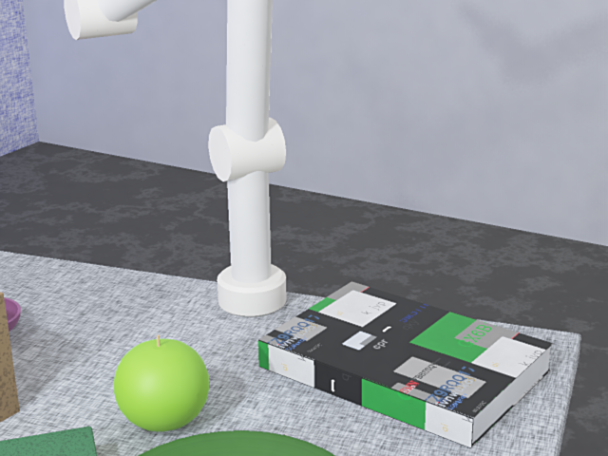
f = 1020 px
Operator: Which has the lower depth value, pixel (378, 176) or the book at (408, 361)?
Robot: Between pixel (378, 176) and the book at (408, 361), the one that comes first in depth is the book at (408, 361).
Operator: Where along the depth axis is pixel (466, 413), counting from the camera in centimetres?
Robot: Looking through the camera, pixel (466, 413) is about 86.4 cm away.
Operator: the depth at pixel (257, 264) in centimetres?
Robot: Pixel (257, 264) sits 108.8 cm from the camera.
Operator: Estimate the distance from the camera to pixel (39, 333). (in centimetres)
Robot: The camera is separated from pixel (39, 333) by 106.9 cm.
Operator: How much distance separates the camera from pixel (405, 374) in centimetres?
Robot: Looking through the camera, pixel (405, 374) is about 92.5 cm away.
Operator: Pixel (330, 158) vs pixel (449, 332), which is nearer the lens?
Robot: Depth-wise, of pixel (330, 158) and pixel (449, 332), the nearer is pixel (449, 332).
Operator: Give me the direct distance from the book at (408, 361) to pixel (449, 332). (in centimetres)
Robot: The vector from the book at (408, 361) to pixel (449, 332) has a length of 7.2 cm.
